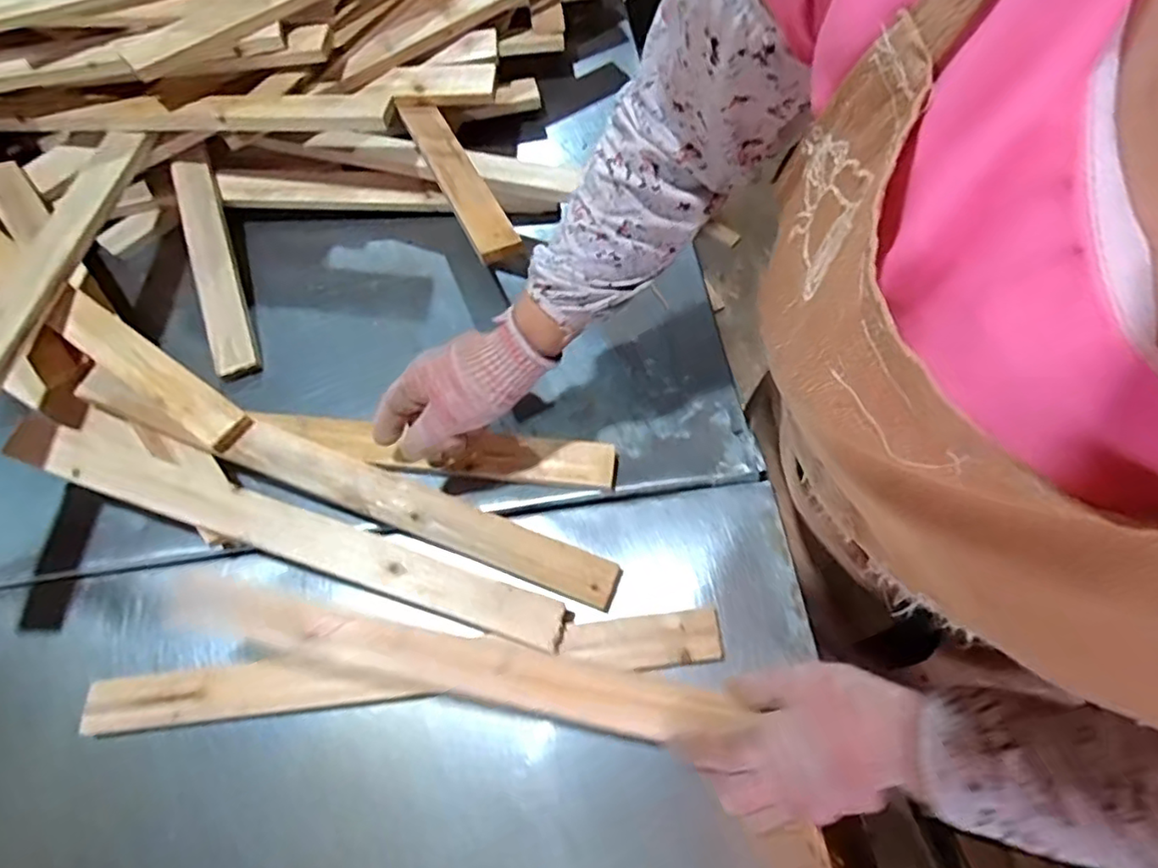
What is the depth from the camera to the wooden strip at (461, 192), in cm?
64.8
